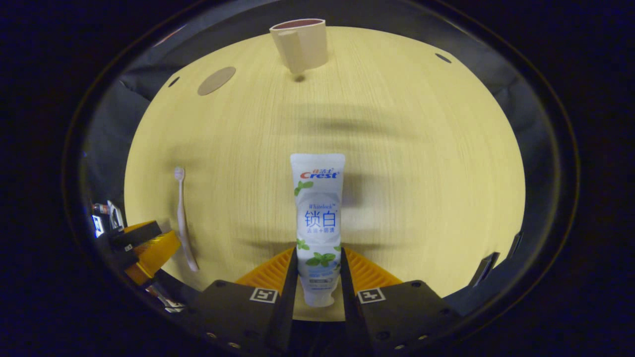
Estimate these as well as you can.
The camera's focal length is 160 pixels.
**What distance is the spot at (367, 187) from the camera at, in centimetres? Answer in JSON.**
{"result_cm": 14.5}

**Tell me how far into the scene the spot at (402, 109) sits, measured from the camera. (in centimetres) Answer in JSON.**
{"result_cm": 15.4}

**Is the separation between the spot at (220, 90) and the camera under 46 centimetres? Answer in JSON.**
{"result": true}

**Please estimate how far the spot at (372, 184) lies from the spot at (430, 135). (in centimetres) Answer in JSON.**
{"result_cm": 10.4}

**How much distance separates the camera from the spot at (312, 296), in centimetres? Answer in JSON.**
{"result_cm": 10.3}

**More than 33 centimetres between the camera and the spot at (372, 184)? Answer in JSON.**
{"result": false}

